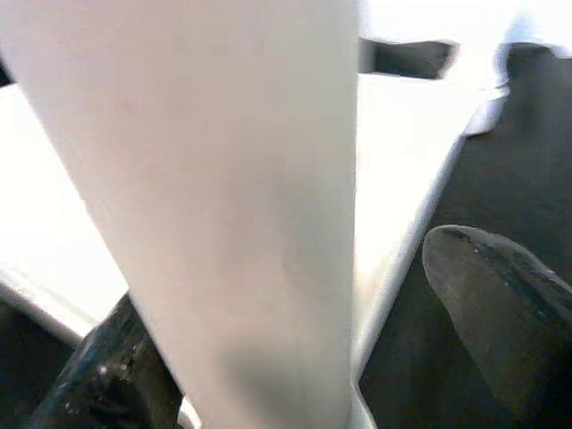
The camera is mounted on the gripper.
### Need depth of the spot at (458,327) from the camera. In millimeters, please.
85

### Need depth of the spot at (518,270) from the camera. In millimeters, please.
70

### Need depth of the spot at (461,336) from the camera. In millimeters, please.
84

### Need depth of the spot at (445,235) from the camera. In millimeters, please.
92

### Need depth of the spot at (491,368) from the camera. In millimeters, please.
74

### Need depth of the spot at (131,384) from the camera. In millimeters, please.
60

